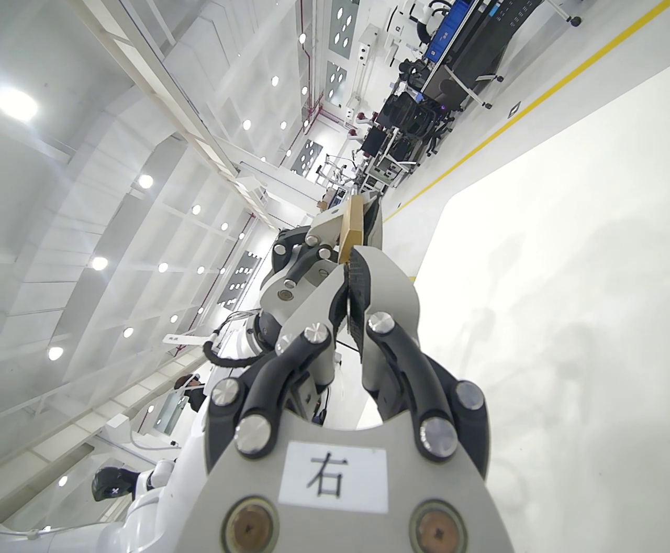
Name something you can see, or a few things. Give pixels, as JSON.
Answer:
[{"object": "key", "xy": [349, 305]}]

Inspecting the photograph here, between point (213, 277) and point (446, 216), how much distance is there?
271.88 inches

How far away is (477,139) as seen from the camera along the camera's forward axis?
2532 mm

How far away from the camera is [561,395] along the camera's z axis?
0.180m

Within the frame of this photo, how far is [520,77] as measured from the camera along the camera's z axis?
216.9 cm

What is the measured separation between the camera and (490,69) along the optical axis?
9.256ft

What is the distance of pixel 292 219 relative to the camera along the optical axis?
22.110ft

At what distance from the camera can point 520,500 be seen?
0.169m

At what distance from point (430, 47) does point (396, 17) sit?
4.781ft

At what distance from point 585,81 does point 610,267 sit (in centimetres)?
194.2

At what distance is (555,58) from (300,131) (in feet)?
19.960

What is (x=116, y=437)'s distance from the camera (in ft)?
13.322

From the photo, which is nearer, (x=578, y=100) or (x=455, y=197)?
(x=455, y=197)

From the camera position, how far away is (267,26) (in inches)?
167.67

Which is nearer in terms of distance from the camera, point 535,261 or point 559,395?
point 559,395

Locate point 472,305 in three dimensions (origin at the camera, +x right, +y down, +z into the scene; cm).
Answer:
(17.7, 6.1, 33.1)

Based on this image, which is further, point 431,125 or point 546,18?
point 431,125

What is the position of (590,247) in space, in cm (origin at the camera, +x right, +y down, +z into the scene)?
(22.0, -1.0, 20.9)
